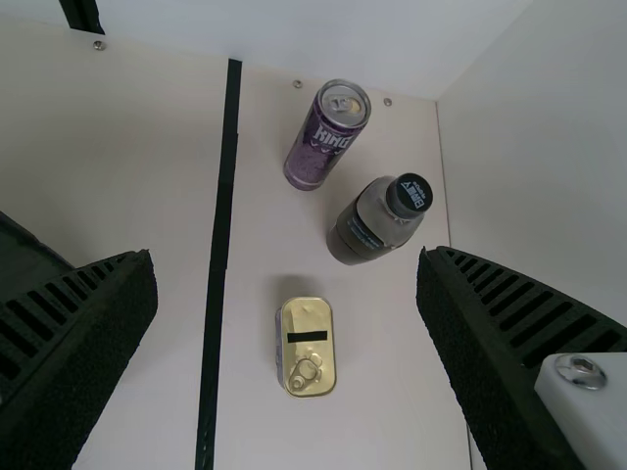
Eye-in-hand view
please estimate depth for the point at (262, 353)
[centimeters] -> approx. 42.6 centimeters
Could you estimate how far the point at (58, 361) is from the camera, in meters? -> approx. 0.070 meters
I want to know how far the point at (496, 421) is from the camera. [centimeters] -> approx. 6.9 centimeters
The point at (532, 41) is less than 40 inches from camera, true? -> yes
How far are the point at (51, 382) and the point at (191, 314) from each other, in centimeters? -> approx. 36.7 centimeters
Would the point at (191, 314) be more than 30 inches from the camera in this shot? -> no
